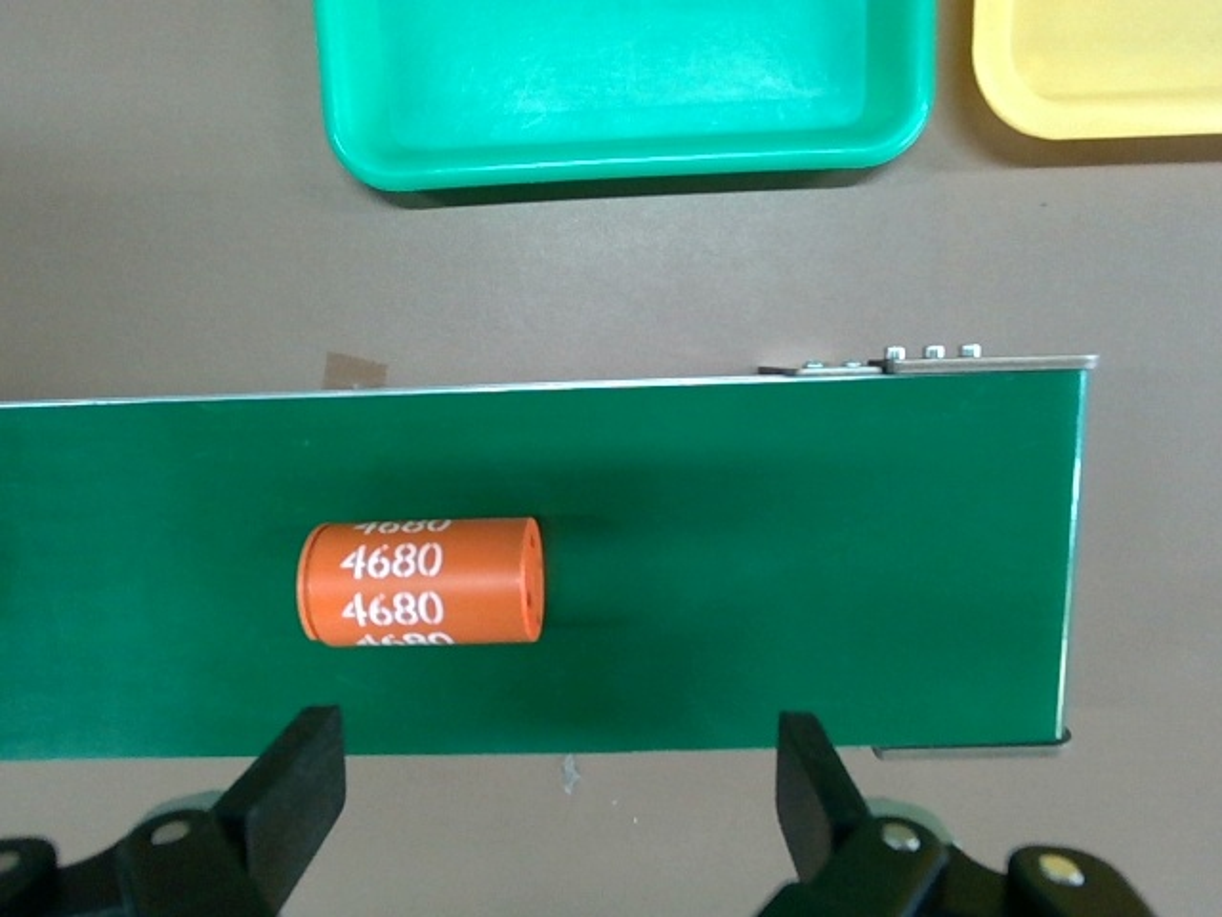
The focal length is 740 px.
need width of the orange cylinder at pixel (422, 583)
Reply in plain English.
My estimate is 4.0 cm.

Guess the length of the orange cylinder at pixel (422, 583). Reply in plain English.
I'd say 8.1 cm.

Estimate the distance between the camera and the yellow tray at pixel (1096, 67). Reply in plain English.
31.5 cm from the camera.

